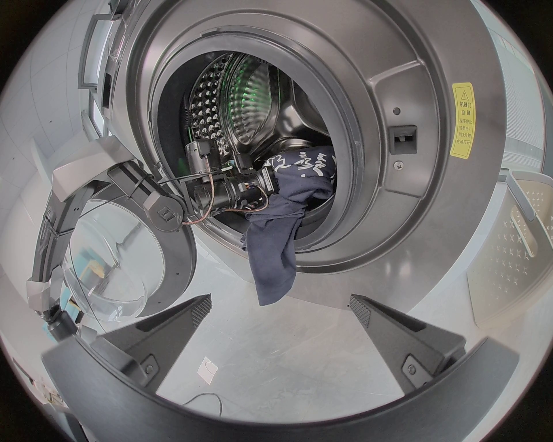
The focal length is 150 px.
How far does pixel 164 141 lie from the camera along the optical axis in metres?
0.20

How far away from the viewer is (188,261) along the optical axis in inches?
13.39

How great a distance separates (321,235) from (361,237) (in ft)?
0.17

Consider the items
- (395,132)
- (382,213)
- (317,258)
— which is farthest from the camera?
(317,258)

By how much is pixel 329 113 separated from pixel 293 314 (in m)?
0.53

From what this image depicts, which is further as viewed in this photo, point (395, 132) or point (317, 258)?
point (317, 258)

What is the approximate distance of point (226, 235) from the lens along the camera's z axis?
350 millimetres

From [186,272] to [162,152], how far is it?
298 millimetres

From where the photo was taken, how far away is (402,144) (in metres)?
0.08

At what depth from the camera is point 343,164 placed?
11.7 centimetres

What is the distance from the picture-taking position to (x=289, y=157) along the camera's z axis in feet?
0.78

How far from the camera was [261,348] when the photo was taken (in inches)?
15.43

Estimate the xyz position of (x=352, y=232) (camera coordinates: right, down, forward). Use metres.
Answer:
(0.092, 0.015, 0.170)

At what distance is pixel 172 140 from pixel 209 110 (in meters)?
0.26

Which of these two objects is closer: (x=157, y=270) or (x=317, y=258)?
(x=317, y=258)

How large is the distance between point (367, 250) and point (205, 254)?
0.97 metres

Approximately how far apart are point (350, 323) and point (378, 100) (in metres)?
0.50

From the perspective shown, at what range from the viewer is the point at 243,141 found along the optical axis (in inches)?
19.09

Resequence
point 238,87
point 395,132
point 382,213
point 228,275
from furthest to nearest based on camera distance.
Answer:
1. point 228,275
2. point 238,87
3. point 382,213
4. point 395,132

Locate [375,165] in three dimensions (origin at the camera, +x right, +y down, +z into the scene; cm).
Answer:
(8.1, -4.5, 10.5)

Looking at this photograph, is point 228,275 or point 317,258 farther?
point 228,275

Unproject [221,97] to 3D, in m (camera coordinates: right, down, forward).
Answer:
(-0.174, -0.383, 0.368)

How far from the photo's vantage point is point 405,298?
0.21m
